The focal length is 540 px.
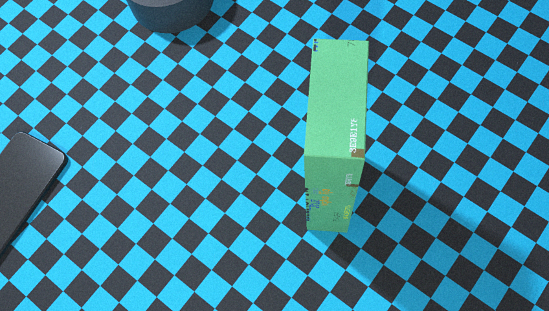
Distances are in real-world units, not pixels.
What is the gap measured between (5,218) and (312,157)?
13.95 inches

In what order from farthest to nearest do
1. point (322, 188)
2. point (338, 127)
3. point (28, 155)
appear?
point (28, 155) → point (322, 188) → point (338, 127)

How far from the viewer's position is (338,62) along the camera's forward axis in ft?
1.201

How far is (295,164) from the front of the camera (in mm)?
547

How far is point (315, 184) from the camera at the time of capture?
1.289 feet

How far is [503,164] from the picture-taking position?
1.746 ft

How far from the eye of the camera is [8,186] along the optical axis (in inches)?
21.63

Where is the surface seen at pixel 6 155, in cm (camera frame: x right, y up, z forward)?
(-27.9, 0.0, 56.3)

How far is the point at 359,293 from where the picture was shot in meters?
0.496

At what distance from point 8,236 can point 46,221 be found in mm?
37

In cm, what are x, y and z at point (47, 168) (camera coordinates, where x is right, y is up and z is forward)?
(-23.2, -1.3, 55.4)

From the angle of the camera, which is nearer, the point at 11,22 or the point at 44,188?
the point at 44,188

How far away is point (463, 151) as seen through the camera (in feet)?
1.771

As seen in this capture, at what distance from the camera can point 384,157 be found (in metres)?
0.543

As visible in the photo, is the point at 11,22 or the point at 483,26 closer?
the point at 483,26

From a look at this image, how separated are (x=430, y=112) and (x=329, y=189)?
21.0 cm

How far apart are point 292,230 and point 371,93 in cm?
16.9

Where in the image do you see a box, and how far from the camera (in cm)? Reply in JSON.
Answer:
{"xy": [335, 131], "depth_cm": 34.7}
